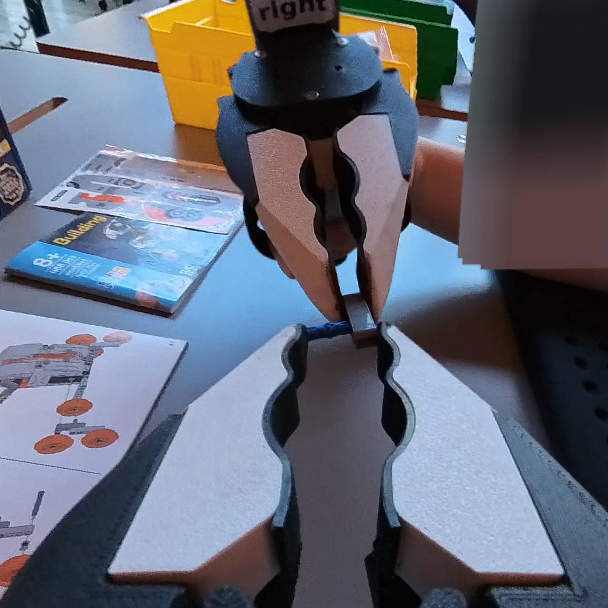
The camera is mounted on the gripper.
In this image, the depth of the small dark grey beam at (360, 319) is roughly 0.147 m.
From the lens, the open instruction booklet at (19, 409) is about 0.241 m away.
The grey table at (222, 310) is at a depth of 0.317 m.
The camera's distance to the short blue pin at (326, 329) comes out to 0.148 m.
Taking depth into account, the small dark grey beam at (360, 319) and the short blue pin at (326, 329) are 0.012 m apart.
Compared with the point at (380, 121), the point at (243, 278) is farther from the lens by 0.143 m.
In this image, the depth of the point at (406, 450) is roughly 0.080 m.
